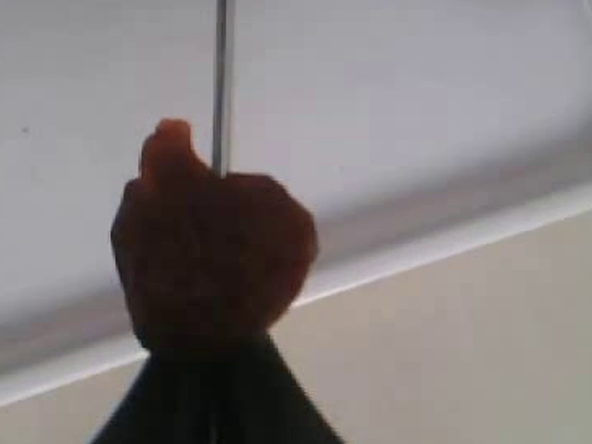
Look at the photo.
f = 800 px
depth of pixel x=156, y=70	20 centimeters
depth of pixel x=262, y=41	21 centimeters
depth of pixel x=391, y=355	20 centimeters
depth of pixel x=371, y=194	20 centimeters
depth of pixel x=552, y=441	20 centimeters
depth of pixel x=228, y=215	10 centimeters
